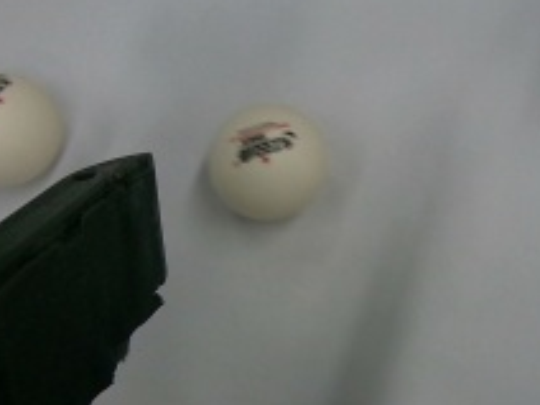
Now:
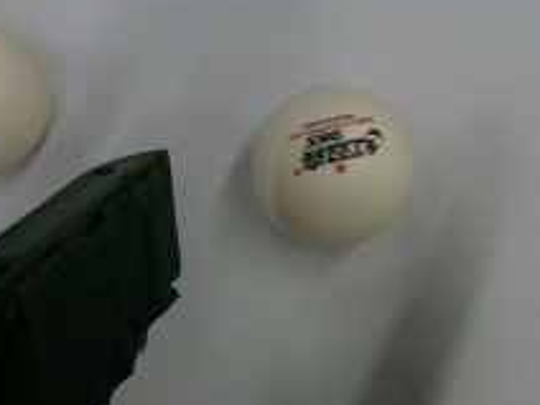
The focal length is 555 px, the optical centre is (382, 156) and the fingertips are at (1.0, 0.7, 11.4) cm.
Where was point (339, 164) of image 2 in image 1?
[264, 157]
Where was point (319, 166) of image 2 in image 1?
[250, 160]
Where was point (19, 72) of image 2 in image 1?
[40, 110]
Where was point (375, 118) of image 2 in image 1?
[291, 123]
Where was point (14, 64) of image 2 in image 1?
[36, 105]
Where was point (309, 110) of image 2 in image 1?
[244, 120]
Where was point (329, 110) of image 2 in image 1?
[257, 119]
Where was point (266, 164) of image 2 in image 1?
[217, 162]
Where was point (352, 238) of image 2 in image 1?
[282, 214]
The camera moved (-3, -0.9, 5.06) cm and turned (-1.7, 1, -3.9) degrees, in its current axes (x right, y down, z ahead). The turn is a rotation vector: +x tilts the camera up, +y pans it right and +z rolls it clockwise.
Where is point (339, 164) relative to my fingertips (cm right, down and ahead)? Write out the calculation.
Same point in image 1: (264, 157)
Lens distortion: small
With the camera's turn undone = (264, 157) rotated by (1.7, -1, 3.9) degrees = (255, 132)
Disparity in x = 255 - 339 = -84 px
Pixels from centre = 255 - 382 = -127 px
Depth = (focal length * move right - pixels from centre * move ahead) / disparity = (555 * (-3) - (-127) * 5.06) / (-84) = (-1665 - (-642.62)) / (-84) = -1022.38 / (-84) = 12.2 cm
Right of the camera = (x - centre x) * depth / focal length = (339 - 382) * 12.2 / 555 = -0.9 cm
Down from the camera = (y - centre y) * depth / focal length = (164 - 156) * 12.2 / 555 = 0.2 cm
Offset = (right, down, depth) - fingertips = (-0.9, 0.2, 12.2) - (1.0, 0.7, 11.4) = (-1.9, -0.5, 0.8) cm
Between the fingers? maybe
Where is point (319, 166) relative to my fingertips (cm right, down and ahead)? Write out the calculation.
Same point in image 1: (250, 160)
Lens distortion: small
With the camera's turn undone = (250, 160) rotated by (1.7, -1, 3.9) degrees = (240, 134)
Disparity in x = 240 - 319 = -79 px
Pixels from centre = 240 - 382 = -142 px
Depth = (focal length * move right - pixels from centre * move ahead) / disparity = (555 * (-3) - (-142) * 5.06) / (-79) = (-1665 - (-718.52)) / (-79) = -946.48 / (-79) = 12.0 cm
Right of the camera = (x - centre x) * depth / focal length = (319 - 382) * 12.0 / 555 = -1.4 cm
Down from the camera = (y - centre y) * depth / focal length = (166 - 156) * 12.0 / 555 = 0.2 cm
Offset = (right, down, depth) - fingertips = (-1.4, 0.2, 12.0) - (1.0, 0.7, 11.4) = (-2.4, -0.5, 0.6) cm
Between the fingers? maybe
